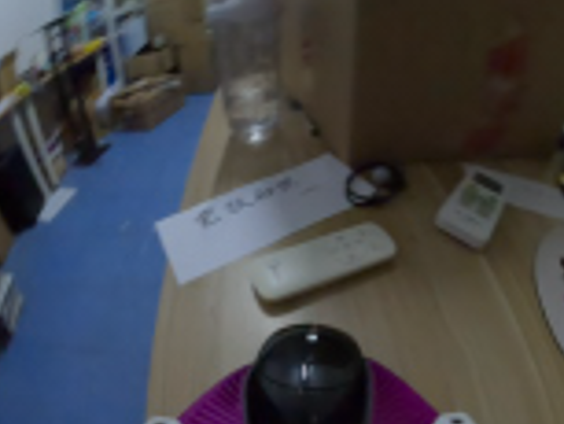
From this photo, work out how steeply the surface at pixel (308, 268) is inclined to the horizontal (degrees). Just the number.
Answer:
0
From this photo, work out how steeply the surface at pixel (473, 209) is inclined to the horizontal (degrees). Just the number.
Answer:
2
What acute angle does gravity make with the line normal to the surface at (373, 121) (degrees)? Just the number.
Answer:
88
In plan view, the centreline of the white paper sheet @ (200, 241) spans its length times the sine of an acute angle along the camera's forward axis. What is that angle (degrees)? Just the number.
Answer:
33
